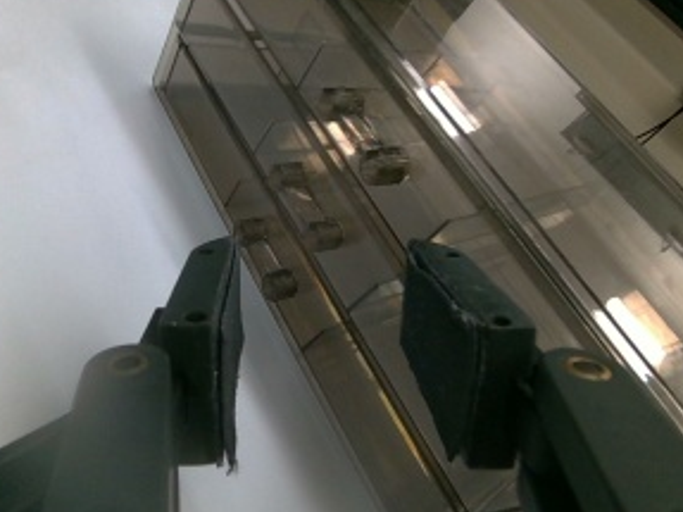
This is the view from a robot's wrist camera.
I'm trying to figure out if the point at column 410, row 175 or the point at column 293, row 77 is closer to the camera. Which? point at column 410, row 175
How far is the point at column 393, row 320 from where the picture was taken in centimeters? Digits only. 17
Between the point at column 370, row 446 and the point at column 410, row 175, how far is it in centimeters? Digits only. 10
Where along the depth axis is the point at column 400, row 227, counting from the camera in centimeters? Digits only. 16
Work out how far the point at column 298, row 465 is from the camera's viewpoint. Use centimeters. Digits only. 18
